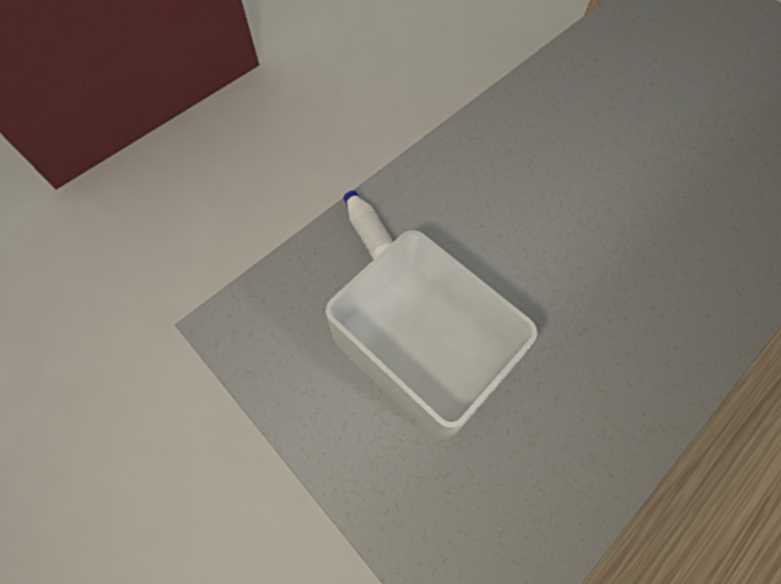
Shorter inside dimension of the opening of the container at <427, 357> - 7.7 inches
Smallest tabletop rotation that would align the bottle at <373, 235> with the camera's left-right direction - 62°
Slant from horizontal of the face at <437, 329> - 0°
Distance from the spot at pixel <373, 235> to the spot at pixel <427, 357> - 9.3 inches
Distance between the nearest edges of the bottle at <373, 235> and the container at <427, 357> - 0.7 inches
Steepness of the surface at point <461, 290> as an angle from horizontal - 90°
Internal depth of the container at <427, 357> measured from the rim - 4.4 inches
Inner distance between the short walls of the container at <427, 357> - 9.9 inches
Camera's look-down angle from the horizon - 66°
